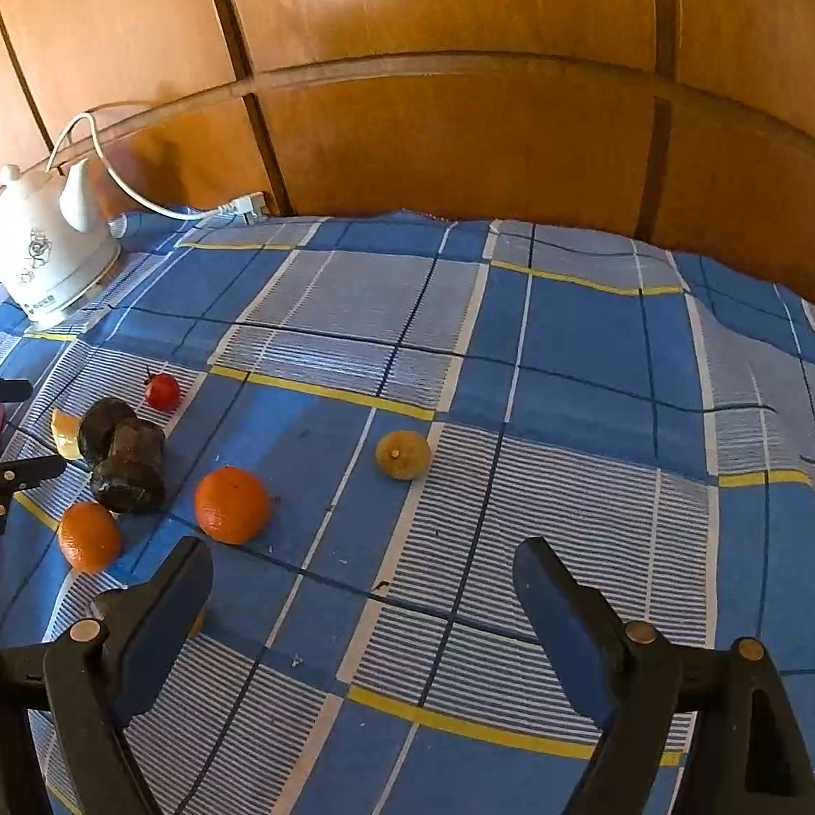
Give me the width of the small yellow fruit seen at 404,456, please.
Options: 2.8 cm | 1.3 cm
=> 2.8 cm
Roughly how far is the small red fruit seen at 164,392 from the small yellow fruit seen at 404,456 in the actual scene?
Options: 17.1 cm | 27.6 cm | 10.6 cm
=> 17.1 cm
What's the z-distance of the small red fruit seen at 164,392 from the camera?
Options: 12.9 cm | 40.2 cm | 18.9 cm | 27.6 cm
=> 27.6 cm
